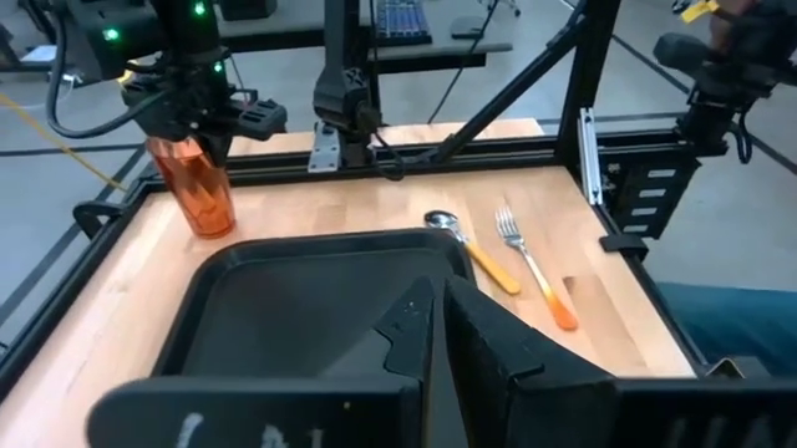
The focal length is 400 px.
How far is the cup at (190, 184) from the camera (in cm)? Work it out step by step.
Physical size: about 7.1 cm
Endpoints: (173, 194), (223, 168)
Size in the image = sqrt((223 - 173)^2 + (194 - 168)^2) = 56 px
Distance from the camera = focal length * physical size / size in the image = 400 * 7.1 / 56 = 50.7 cm
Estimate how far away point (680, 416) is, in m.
0.036
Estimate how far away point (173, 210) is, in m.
0.649
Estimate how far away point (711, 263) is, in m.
1.517
